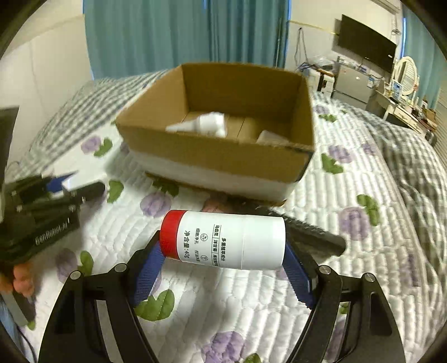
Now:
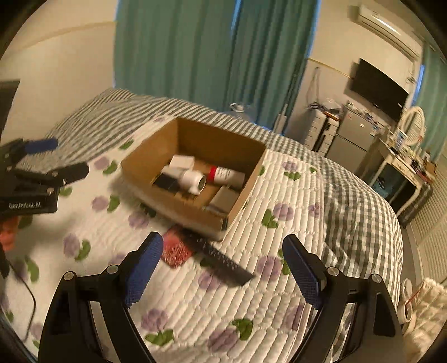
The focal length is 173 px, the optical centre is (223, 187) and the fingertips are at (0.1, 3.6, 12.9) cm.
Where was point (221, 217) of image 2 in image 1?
[307, 152]
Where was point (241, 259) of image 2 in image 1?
[318, 220]
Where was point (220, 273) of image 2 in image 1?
[299, 248]
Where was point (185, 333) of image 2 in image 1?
[279, 353]
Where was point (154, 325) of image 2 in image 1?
[225, 357]
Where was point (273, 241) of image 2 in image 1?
[345, 188]
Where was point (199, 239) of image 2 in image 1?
[258, 206]
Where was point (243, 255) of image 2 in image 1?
[318, 215]
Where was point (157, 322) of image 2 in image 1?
[229, 351]
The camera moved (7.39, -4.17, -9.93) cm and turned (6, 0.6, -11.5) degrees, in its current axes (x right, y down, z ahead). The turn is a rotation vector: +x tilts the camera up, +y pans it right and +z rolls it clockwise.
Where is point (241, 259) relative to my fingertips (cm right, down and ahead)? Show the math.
Match in image 1: (318, 220)
Lens distortion: too large to triangulate
Depth ≈ 28.7 cm
Right of the camera ≈ 3.2 cm
Down from the camera ≈ 12.8 cm
Offset = (right, down, depth) − fingertips = (3.2, 12.8, 28.7) − (0.1, 3.6, 12.9) = (3.1, 9.2, 15.8) cm
Between the fingers? no
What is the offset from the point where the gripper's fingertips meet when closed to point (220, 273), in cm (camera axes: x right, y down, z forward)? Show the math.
Match in image 1: (299, 248)
Lens distortion: too large to triangulate
Depth ≈ 26.8 cm
Right of the camera ≈ -0.5 cm
Down from the camera ≈ 14.7 cm
Offset = (right, down, depth) − fingertips = (-0.5, 14.7, 26.8) − (0.1, 3.6, 12.9) = (-0.6, 11.1, 13.9) cm
Between the fingers? no
